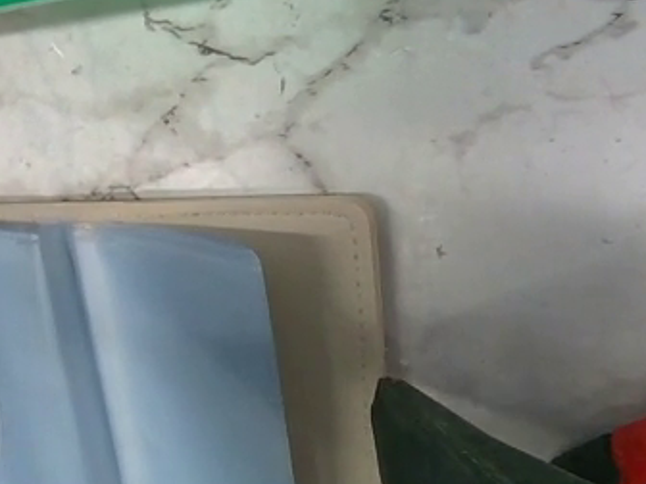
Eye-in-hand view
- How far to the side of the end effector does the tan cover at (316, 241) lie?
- Just about 3 cm right.
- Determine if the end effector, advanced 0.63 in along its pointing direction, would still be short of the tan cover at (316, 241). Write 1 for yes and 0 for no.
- 1
